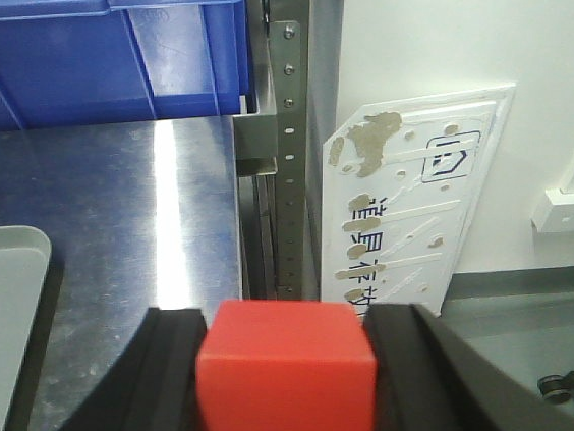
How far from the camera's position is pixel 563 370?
1143mm

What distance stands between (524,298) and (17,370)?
122.2 cm

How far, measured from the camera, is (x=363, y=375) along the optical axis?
93mm

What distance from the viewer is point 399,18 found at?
686mm

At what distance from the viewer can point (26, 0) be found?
397 mm

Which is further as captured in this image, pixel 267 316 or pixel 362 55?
pixel 362 55

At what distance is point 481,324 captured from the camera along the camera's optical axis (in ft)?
4.033

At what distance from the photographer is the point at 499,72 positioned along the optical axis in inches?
30.44

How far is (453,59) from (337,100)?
17.8cm

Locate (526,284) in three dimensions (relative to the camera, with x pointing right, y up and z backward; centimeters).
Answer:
(57.5, -16.6, -123.3)

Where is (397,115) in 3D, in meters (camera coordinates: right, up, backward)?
(0.172, 0.156, -0.786)

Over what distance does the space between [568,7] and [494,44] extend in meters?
0.105

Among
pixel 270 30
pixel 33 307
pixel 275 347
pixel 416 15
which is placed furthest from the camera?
pixel 416 15

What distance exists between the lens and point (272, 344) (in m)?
0.092

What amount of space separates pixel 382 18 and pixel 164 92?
1.128ft

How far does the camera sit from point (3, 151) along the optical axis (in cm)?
47.7

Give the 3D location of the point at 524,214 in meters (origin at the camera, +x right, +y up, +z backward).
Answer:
(0.482, 0.003, -1.038)

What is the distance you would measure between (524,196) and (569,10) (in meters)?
0.384

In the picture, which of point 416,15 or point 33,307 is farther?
point 416,15

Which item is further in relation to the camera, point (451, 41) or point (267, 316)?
point (451, 41)

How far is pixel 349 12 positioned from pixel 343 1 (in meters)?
0.017

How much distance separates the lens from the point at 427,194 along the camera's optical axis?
91.6cm

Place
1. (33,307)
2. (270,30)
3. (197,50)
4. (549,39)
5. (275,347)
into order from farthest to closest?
1. (549,39)
2. (270,30)
3. (197,50)
4. (33,307)
5. (275,347)
